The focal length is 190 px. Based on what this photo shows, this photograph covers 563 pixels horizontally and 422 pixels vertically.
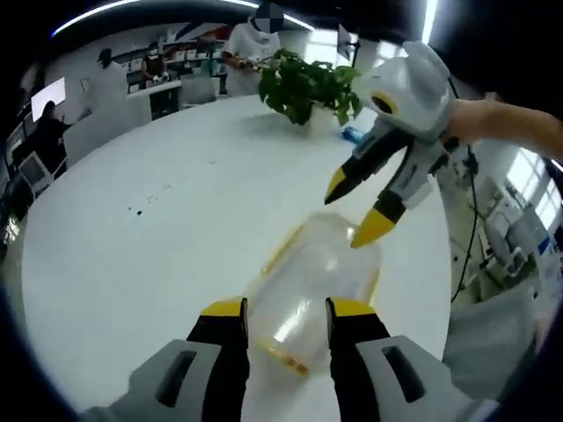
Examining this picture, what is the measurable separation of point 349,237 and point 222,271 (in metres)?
0.213

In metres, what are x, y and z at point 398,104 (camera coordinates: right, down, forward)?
(0.083, -0.080, 0.105)

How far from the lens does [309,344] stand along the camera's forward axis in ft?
0.590

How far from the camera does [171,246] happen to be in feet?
0.795

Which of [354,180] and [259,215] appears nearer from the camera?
[354,180]

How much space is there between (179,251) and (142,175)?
0.269 meters

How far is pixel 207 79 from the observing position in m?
1.700

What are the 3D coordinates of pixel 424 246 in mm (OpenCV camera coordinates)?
(291, 75, 315)

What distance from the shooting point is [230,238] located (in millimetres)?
274

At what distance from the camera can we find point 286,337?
0.184 meters

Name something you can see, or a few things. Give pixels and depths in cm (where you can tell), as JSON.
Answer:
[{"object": "round white table", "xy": [131, 256], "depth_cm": 21.2}, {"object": "yellow latch", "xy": [285, 358]}]

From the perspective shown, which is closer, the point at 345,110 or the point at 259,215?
the point at 259,215

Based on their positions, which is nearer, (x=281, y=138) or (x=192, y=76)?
(x=281, y=138)

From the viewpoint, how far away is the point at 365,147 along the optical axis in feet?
0.621

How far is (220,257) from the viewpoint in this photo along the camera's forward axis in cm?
24.8

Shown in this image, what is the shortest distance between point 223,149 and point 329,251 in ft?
1.237

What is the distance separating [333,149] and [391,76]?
0.489m

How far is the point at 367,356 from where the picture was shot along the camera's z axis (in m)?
0.048
